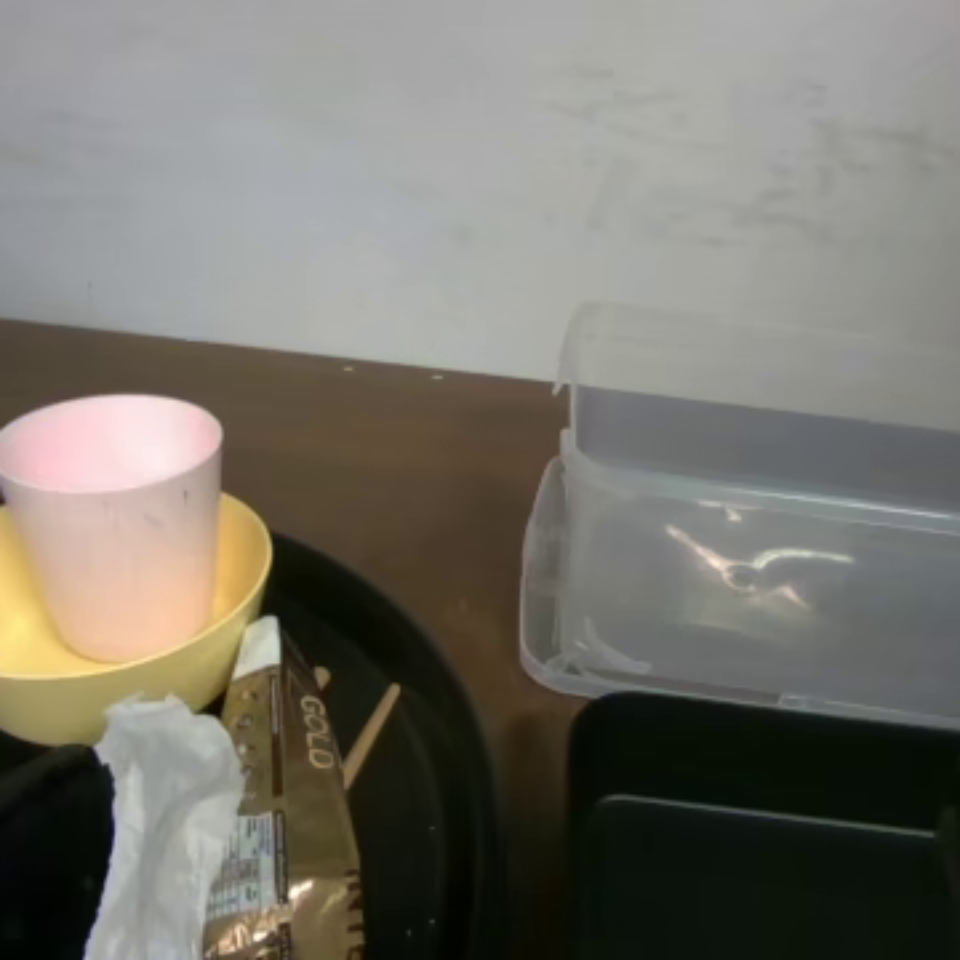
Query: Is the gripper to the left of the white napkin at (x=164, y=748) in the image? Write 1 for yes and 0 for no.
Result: 0
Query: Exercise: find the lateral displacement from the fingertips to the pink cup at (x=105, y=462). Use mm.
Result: 162mm to the left
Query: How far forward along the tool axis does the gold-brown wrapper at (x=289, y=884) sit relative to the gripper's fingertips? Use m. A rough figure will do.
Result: around 0.09m
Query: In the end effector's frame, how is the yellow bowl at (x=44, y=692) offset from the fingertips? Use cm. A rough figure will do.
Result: 15cm to the left; 10cm down; 14cm forward
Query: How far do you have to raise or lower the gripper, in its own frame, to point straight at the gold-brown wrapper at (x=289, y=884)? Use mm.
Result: 115mm down
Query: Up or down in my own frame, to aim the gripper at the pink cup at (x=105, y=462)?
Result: down
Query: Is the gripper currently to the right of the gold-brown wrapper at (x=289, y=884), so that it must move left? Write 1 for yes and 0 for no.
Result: 1
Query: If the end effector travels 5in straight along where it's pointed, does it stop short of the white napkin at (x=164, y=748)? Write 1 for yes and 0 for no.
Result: 0
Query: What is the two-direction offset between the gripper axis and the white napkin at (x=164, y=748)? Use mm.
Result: 93mm to the left; 85mm down
